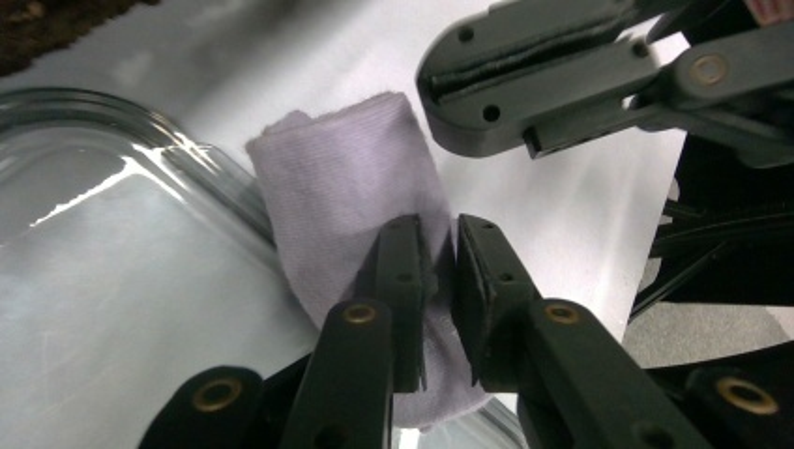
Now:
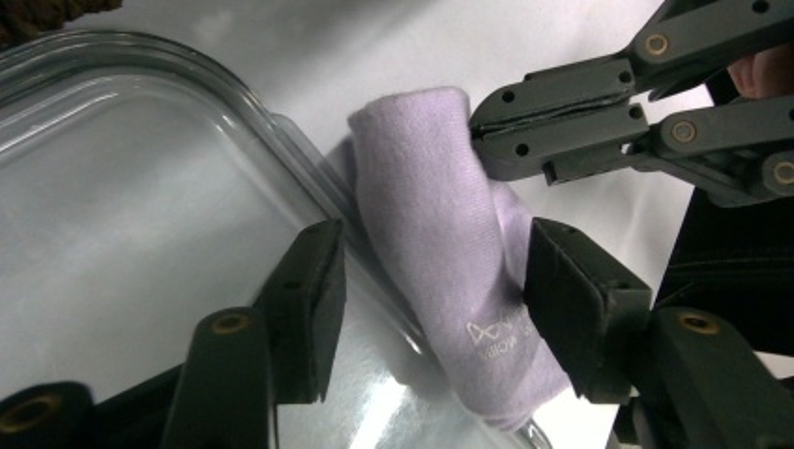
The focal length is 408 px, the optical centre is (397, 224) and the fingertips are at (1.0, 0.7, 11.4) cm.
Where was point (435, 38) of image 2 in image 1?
[369, 40]
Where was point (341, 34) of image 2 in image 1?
[264, 54]
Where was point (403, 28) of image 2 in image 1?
[331, 37]
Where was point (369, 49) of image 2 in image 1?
[296, 64]
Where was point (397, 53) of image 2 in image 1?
[329, 62]
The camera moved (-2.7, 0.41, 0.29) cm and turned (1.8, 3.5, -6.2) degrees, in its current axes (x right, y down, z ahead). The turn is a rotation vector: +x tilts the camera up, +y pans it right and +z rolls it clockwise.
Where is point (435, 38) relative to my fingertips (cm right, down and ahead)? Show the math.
Same point in image 1: (369, 40)
Lens distortion: small
Corrected for the turn = (369, 40) rotated by (-1.8, -3.5, 6.2) degrees = (364, 51)
Shift in x = 364 - 435 = -71 px
Pixels from centre = 364 - 397 = -33 px
Depth = (focal length × move right - pixels from centre × move ahead) / shift = (408 × (-2.7) - (-33) × 0.29) / (-71) = (-1101.6 - (-9.57)) / (-71) = -1092.03 / (-71) = 15.4 cm
Right of the camera = (x - centre x) × depth / focal length = (435 - 397) × 15.4 / 408 = 1.4 cm
Down from the camera = (y - centre y) × depth / focal length = (38 - 224) × 15.4 / 408 = -7.0 cm
Offset = (right, down, depth) - fingertips = (1.4, -7.0, 15.4) - (1.0, 0.7, 11.4) = (0.4, -7.7, 4.0) cm
Would the fingertips close on that exact spot? no
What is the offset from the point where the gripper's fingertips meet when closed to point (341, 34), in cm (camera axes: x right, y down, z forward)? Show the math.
Same point in image 1: (264, 54)
Lens distortion: small
Corrected for the turn = (264, 54) rotated by (-1.8, -3.5, 6.2) degrees = (257, 51)
Shift in x = 257 - 341 = -84 px
Pixels from centre = 257 - 397 = -140 px
Depth = (focal length × move right - pixels from centre × move ahead) / shift = (408 × (-2.7) - (-140) × 0.29) / (-84) = (-1101.6 - (-40.6)) / (-84) = -1061 / (-84) = 12.6 cm
Right of the camera = (x - centre x) × depth / focal length = (341 - 397) × 12.6 / 408 = -1.7 cm
Down from the camera = (y - centre y) × depth / focal length = (34 - 224) × 12.6 / 408 = -5.9 cm
Offset = (right, down, depth) - fingertips = (-1.7, -5.9, 12.6) - (1.0, 0.7, 11.4) = (-2.7, -6.6, 1.2) cm
Would the fingertips close on that exact spot? no
